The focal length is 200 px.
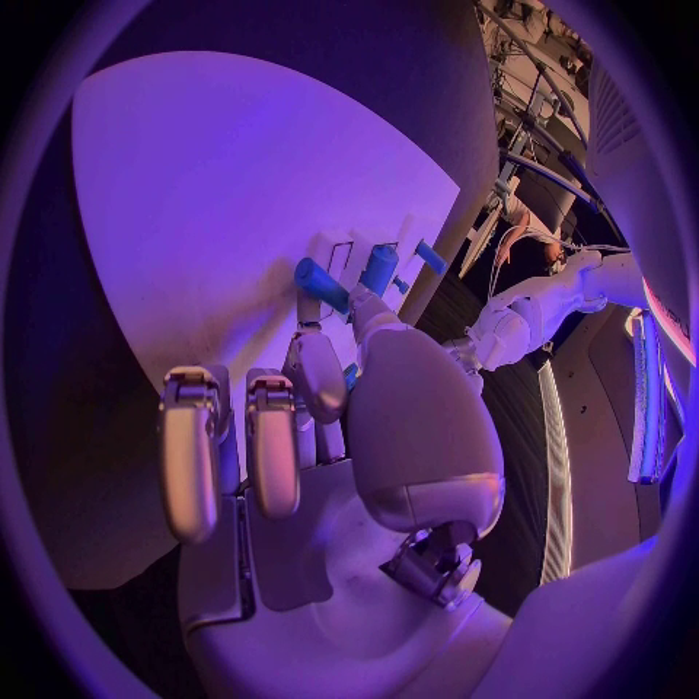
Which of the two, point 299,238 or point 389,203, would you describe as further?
point 389,203

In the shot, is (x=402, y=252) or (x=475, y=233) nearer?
(x=402, y=252)

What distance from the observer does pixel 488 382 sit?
141.0cm

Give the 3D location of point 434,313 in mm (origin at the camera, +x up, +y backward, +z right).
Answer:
(264, -1740, 860)

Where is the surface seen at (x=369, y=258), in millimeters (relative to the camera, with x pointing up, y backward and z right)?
(52, -135, 18)

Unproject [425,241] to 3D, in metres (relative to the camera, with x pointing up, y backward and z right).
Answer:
(0.126, -0.257, 0.120)

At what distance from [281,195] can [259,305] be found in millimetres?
53

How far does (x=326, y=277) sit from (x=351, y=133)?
68 millimetres

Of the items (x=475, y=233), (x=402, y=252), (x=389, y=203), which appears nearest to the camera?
(x=389, y=203)

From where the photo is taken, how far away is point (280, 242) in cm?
9.6

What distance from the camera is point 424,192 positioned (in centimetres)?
17.3

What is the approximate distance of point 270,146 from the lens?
61 mm

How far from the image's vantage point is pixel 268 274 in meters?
0.102

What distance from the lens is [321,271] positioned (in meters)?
0.107

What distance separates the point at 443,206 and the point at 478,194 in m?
0.258

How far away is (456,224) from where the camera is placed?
13.93 inches

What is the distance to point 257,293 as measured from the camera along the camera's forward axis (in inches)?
4.08

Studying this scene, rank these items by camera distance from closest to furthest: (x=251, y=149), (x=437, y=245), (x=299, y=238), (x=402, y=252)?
(x=251, y=149), (x=299, y=238), (x=402, y=252), (x=437, y=245)

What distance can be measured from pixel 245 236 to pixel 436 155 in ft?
0.623

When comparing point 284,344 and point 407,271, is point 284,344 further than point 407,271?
No

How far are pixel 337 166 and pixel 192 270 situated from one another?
8.4 cm

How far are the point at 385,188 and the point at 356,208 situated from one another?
32mm

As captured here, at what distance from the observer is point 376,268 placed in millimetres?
138
